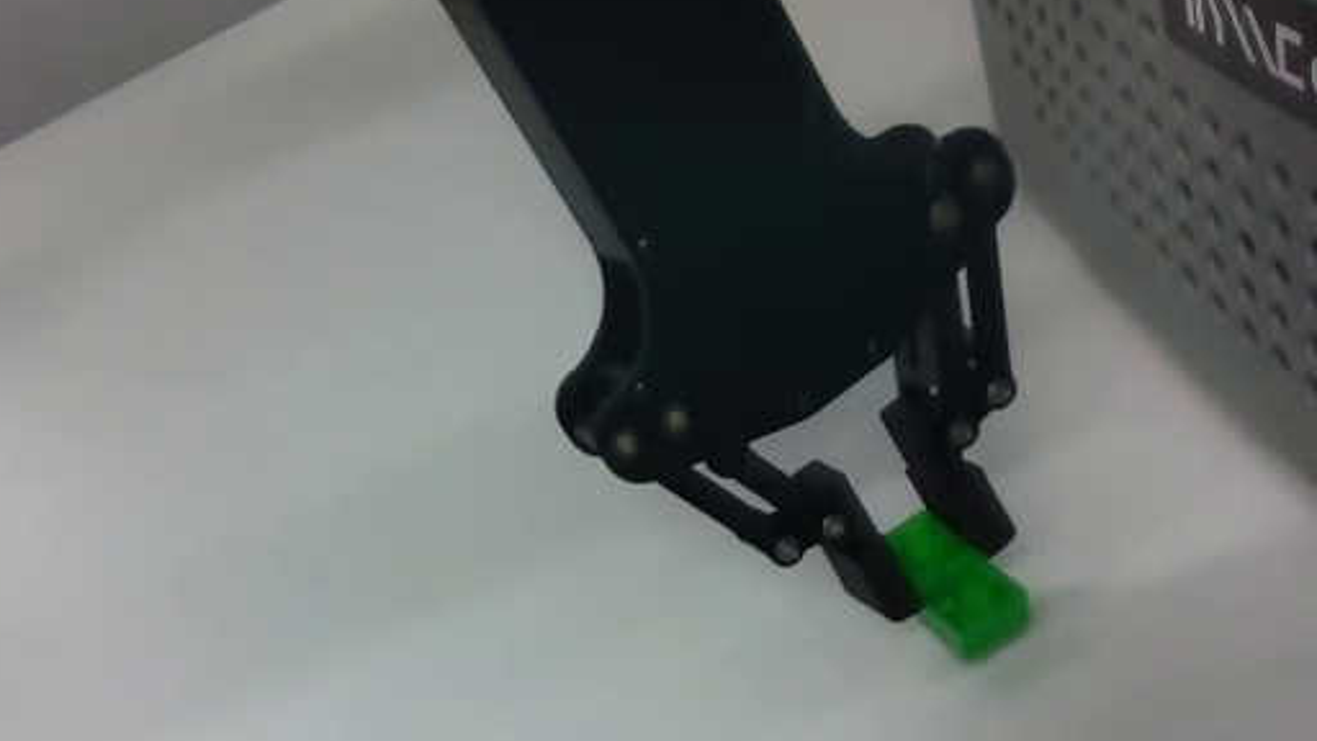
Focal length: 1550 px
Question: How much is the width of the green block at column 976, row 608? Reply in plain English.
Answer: The estimated width of the green block at column 976, row 608 is 17 millimetres.

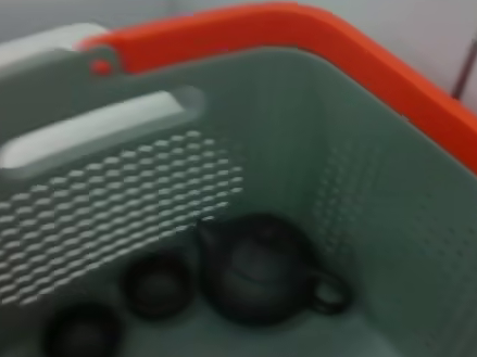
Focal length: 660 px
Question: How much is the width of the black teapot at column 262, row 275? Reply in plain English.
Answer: The estimated width of the black teapot at column 262, row 275 is 77 millimetres.

